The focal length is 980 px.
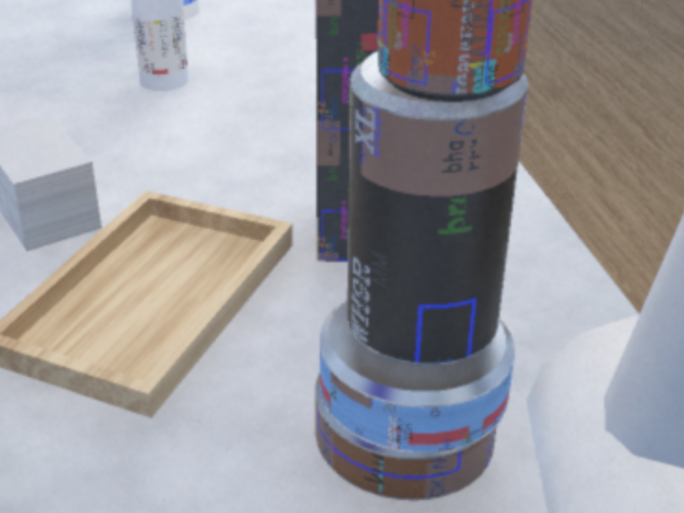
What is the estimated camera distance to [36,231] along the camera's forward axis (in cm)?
61.6

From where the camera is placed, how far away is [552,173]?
2.610 metres

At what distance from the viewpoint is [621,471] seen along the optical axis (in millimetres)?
294

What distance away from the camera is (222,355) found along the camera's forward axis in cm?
53.7
